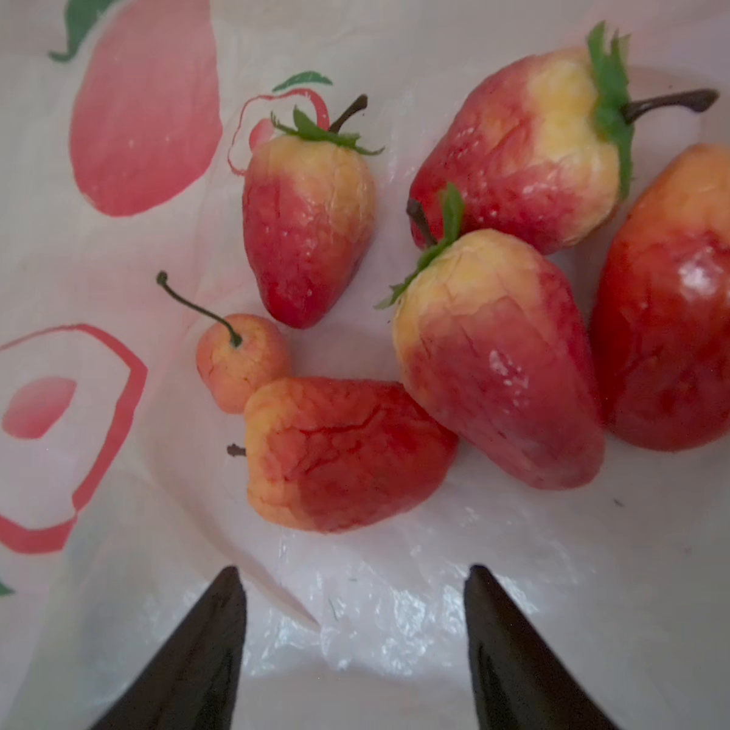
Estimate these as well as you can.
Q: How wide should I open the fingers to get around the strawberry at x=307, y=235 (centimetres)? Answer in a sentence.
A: The strawberry at x=307, y=235 has a width of 5.4 centimetres.
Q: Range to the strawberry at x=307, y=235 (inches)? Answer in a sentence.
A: The distance between the lens and the strawberry at x=307, y=235 is 6.0 inches.
